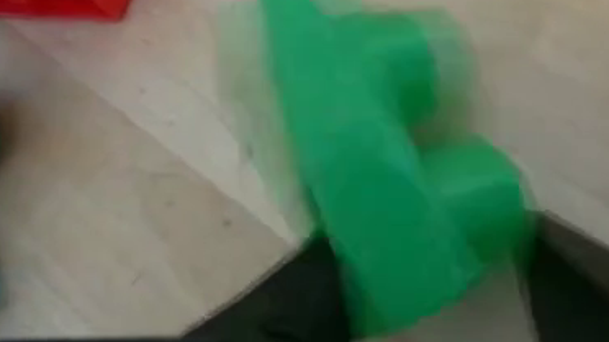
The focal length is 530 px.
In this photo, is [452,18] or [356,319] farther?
[452,18]

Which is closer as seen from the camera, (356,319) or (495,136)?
(356,319)

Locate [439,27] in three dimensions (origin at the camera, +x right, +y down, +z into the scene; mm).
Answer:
(33, -35, 125)

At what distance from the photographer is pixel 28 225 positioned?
16.0cm

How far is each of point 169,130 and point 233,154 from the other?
0.070 feet

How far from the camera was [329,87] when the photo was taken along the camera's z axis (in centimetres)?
9.0

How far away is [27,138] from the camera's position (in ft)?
0.551

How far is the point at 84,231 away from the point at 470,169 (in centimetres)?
10.8

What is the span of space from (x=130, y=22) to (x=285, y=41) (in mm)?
85

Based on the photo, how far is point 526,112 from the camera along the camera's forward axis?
112 millimetres

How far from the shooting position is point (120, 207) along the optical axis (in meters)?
0.150

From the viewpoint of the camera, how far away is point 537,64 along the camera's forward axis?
11.3 cm

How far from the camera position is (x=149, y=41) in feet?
0.520

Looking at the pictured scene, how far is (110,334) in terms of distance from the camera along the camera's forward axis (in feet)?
0.467

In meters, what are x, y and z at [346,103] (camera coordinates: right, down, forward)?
(0.007, -0.011, 0.088)

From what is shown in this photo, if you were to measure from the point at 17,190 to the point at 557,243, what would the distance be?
5.81 inches

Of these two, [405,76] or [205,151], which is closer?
[405,76]

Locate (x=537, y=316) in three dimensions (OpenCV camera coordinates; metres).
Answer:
(0.041, 0.026, 0.089)

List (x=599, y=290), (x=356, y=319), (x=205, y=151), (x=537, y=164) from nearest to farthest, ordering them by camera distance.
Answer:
(x=599, y=290), (x=356, y=319), (x=537, y=164), (x=205, y=151)

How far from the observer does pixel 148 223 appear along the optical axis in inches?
5.72

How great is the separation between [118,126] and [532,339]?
12.0 cm

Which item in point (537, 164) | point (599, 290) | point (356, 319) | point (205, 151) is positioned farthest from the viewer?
point (205, 151)
